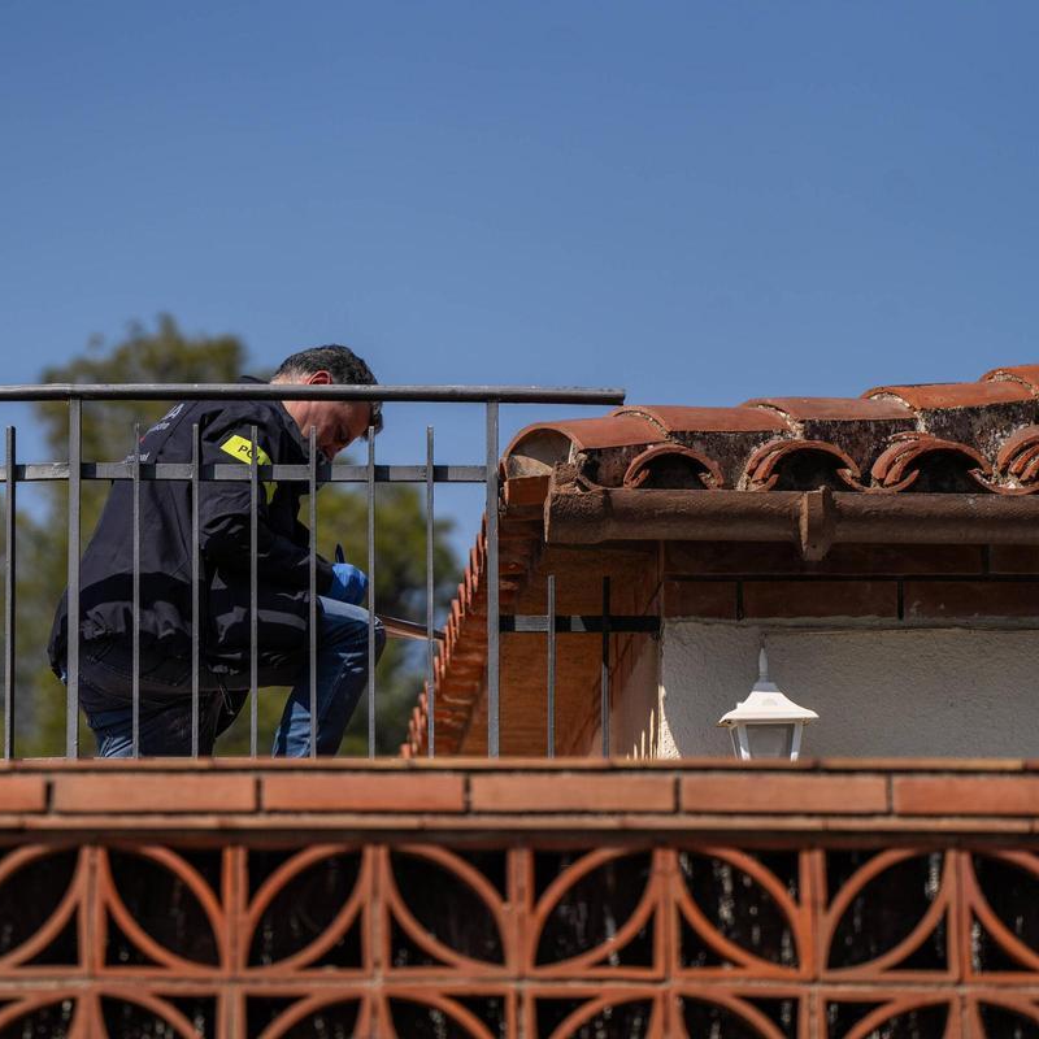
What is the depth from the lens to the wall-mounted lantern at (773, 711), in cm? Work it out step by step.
Edge pixels: (761, 647), (792, 760)
Physical size across the line of sight ~ 29.6 cm
Apparent size = sqrt((792 - 761)**2 + (760 - 647)**2) = 117 px
Focal length ~ 4630 px
Distance = focal length * physical size / apparent size = 4630 * 29.6 / 117 = 1171.4 cm
